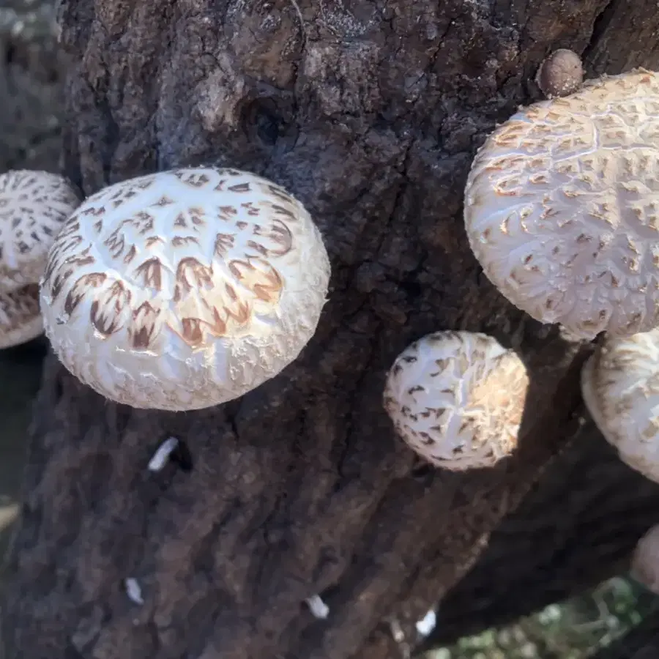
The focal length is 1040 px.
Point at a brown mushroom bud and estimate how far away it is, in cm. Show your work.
Location: (560, 73)
Opposite edges: (543, 93), (576, 53)
Apparent size = √((576 − 543)² + (93 − 53)²) = 52 px
Physical size ≈ 1.2 cm
Distance from the camera = focal length × physical size / apparent size = 1040 × 1.2 / 52 = 24.0 cm
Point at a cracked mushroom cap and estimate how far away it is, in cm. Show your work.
Location: (184, 286)
Opposite edges: (45, 321), (324, 253)
Apparent size = √((324 − 45)² + (321 − 253)²) = 287 px
Physical size ≈ 6.5 cm
Distance from the camera = focal length × physical size / apparent size = 1040 × 6.5 / 287 = 23.6 cm
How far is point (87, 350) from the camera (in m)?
0.235
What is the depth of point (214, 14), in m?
0.261
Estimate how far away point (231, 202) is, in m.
0.241
